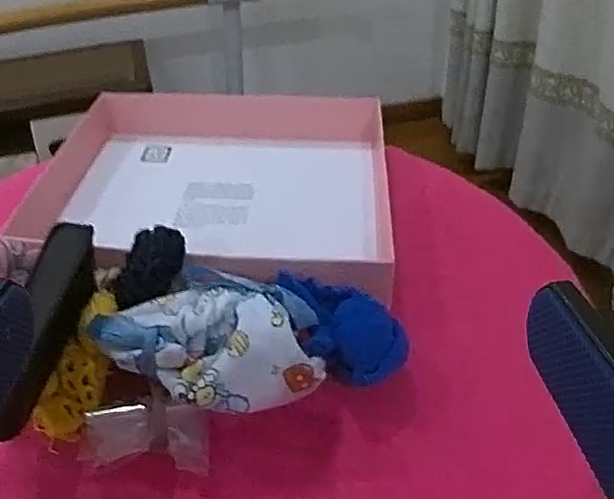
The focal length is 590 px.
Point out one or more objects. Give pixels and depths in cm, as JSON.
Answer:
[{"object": "black case", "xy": [55, 323], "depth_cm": 31.2}, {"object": "open pink box", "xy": [227, 190], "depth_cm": 52.5}, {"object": "cartoon-print cloth", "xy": [227, 347], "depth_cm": 29.9}]

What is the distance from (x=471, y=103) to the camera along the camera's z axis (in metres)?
1.681

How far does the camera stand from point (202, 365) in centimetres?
30.4

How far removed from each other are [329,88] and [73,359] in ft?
5.463

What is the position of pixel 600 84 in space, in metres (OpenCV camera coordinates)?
(0.676, -0.344, 1.195)

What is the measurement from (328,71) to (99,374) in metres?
1.636

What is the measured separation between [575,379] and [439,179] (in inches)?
18.05

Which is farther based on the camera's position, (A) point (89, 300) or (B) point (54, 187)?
(B) point (54, 187)

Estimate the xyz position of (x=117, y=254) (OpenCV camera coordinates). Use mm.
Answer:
(-131, 6, 399)

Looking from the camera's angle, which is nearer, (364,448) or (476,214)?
(364,448)

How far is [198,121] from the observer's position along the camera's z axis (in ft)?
1.903

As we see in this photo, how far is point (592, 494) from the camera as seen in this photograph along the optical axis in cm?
29.5

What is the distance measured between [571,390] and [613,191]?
53.35 inches

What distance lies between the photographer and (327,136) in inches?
22.93

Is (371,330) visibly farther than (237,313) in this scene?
Yes

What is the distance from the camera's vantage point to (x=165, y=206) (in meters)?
0.506

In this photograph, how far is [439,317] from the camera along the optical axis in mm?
411

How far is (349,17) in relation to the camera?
1.725 meters
